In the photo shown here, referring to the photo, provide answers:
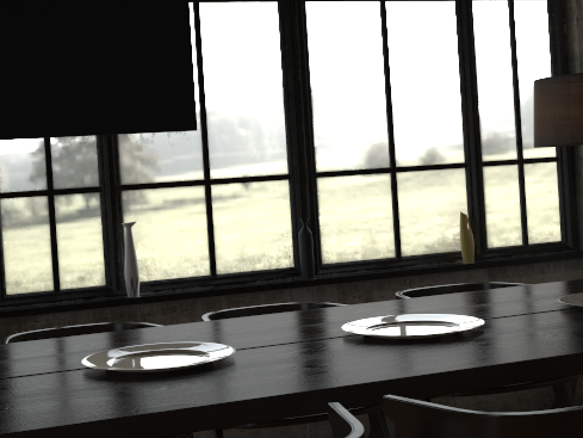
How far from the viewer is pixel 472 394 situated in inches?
189

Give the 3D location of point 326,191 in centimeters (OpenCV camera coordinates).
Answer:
(20, -16, 627)

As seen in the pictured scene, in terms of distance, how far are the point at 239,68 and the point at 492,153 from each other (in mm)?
1764

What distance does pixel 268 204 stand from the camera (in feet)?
20.1

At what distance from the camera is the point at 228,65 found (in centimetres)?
601

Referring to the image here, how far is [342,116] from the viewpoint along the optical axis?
6.30 metres

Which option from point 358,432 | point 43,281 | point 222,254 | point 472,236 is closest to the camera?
point 358,432

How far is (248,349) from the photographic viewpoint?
3.80 meters

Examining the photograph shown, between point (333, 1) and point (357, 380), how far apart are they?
3.59 metres

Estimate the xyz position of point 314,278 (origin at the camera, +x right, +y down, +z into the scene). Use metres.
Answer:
(0.13, 0.34, 6.10)

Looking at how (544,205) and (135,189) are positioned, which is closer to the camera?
(135,189)

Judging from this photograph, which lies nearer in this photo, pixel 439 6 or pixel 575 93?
pixel 575 93

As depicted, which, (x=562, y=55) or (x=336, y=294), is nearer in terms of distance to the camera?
(x=336, y=294)

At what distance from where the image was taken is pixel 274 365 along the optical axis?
11.3 ft

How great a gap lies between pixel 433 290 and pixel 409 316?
4.19 feet

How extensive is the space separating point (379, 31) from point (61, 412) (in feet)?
13.2

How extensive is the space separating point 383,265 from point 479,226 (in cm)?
70

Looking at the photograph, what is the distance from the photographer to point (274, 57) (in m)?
6.12

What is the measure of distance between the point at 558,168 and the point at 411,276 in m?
1.31

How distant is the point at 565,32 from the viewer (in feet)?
22.7

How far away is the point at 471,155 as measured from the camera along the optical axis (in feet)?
21.8

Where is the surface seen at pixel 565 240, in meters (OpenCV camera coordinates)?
(1.76, 0.13, 6.93)

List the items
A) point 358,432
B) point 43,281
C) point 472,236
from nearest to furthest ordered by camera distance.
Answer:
point 358,432, point 43,281, point 472,236
